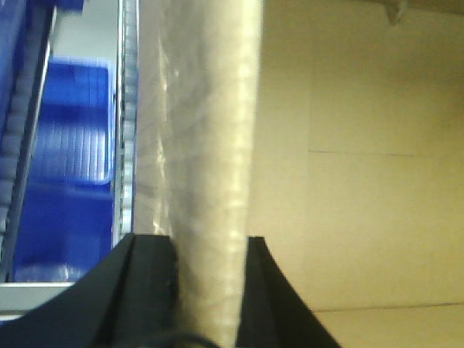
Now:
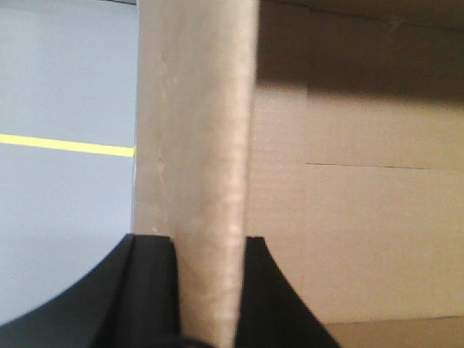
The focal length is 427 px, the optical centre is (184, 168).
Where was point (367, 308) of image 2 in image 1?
[370, 305]
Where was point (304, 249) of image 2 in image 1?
[307, 245]
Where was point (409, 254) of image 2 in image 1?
[415, 249]
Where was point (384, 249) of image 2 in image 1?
[389, 245]
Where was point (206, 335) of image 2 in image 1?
moved
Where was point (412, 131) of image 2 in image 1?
[422, 123]
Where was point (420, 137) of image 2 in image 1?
[430, 129]
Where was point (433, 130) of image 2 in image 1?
[443, 121]
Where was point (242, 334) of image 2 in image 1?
on the gripper
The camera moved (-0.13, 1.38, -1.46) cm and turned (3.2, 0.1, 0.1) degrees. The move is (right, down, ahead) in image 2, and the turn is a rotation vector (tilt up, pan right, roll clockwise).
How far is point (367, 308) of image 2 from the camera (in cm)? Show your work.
Same point in image 1: (370, 305)
Lens distortion: small
Without the rotation = (370, 305) rotated by (-3.2, -0.1, -0.1) degrees = (373, 331)
Parallax in y = 331 - 308 = 23 px
Pixels from centre = 331 - 168 = 163 px
Depth = (focal length * move down - pixels from centre * move ahead) / parallax = (427 * 1.38 - 163 * (-1.46)) / 23 = (589.26 - (-237.98)) / 23 = 827.24 / 23 = 36.0 cm
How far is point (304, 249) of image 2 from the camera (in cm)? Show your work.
Same point in image 1: (307, 245)
Lens distortion: small
Without the rotation = (307, 245) rotated by (-3.2, -0.1, -0.1) degrees = (308, 270)
Parallax in y = 270 - 249 = 21 px
Pixels from centre = 270 - 168 = 102 px
Depth = (focal length * move down - pixels from centre * move ahead) / parallax = (427 * 1.38 - 102 * (-1.46)) / 21 = (589.26 - (-148.92)) / 21 = 738.18 / 21 = 35.2 cm
